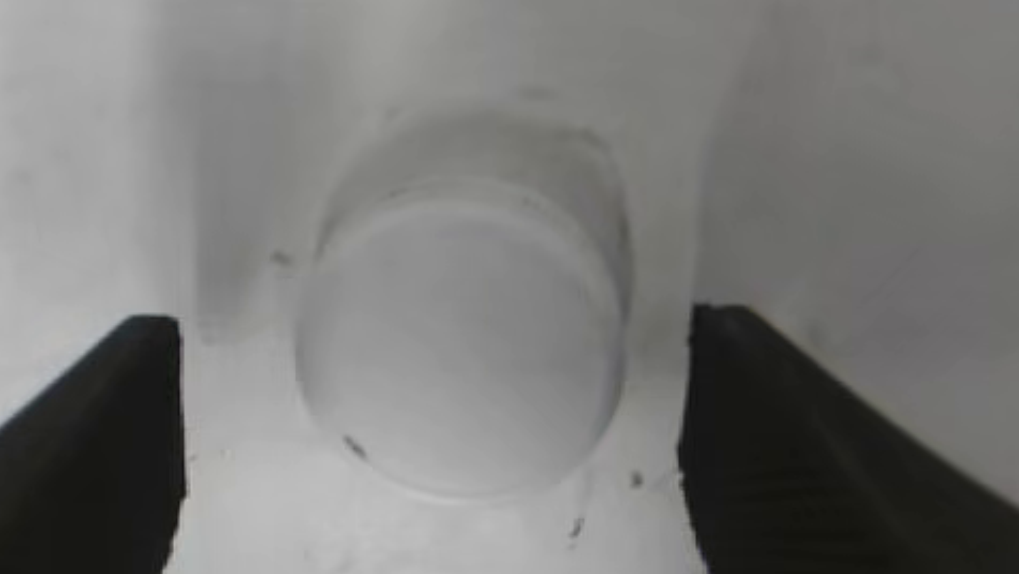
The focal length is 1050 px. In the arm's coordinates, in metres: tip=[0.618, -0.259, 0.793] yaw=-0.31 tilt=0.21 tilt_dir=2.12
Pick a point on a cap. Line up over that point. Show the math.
Cap: at (463, 341)
Where the gripper would land: (438, 381)
Error right in the picture ≈ 0.003 m
Error up in the picture ≈ 0.005 m
Picture right, in the arm's axes = (cos(yaw), sin(yaw)) = (cos(-0.31), sin(-0.31)) = (0.952, -0.305)
Picture up, in the arm's axes = (-sin(yaw), cos(yaw)) = (0.305, 0.952)
Move = error right × picture right + error up × picture up = 0.003 × (0.952, -0.305) + 0.005 × (0.305, 0.952) = (0.004, 0.004) m
Target = tip + move = (0.618, -0.259) + (0.004, 0.004) = (0.622, -0.255) m
Length of the move = √(0.004² + 0.004²) = 0.006 m
Lined up already (within 0.02 m)? 0.006 < 0.02, so yes
